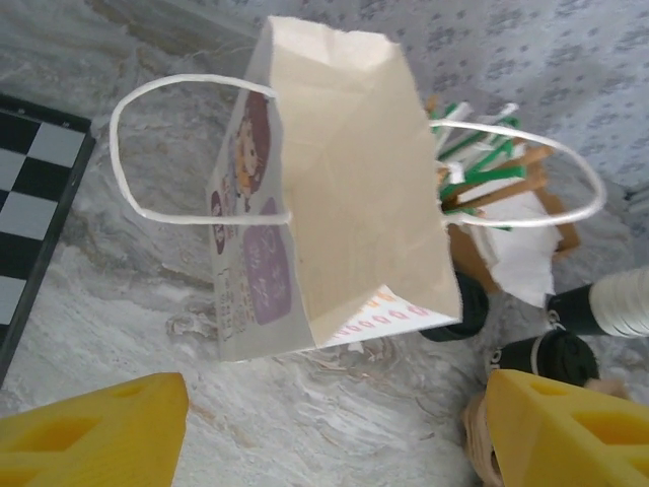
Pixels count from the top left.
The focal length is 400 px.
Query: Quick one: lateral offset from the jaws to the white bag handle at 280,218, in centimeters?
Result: 2.9 centimeters to the left
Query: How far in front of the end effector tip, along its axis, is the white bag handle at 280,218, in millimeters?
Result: approx. 127 millimeters
